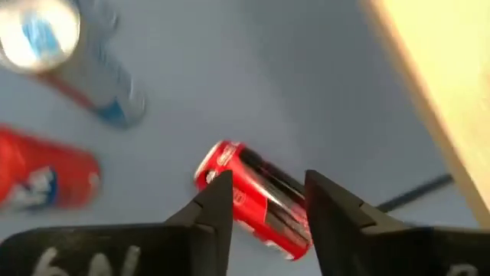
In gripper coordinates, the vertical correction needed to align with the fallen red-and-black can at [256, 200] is 5 centimeters down.
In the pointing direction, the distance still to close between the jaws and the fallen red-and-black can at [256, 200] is 5 centimeters.
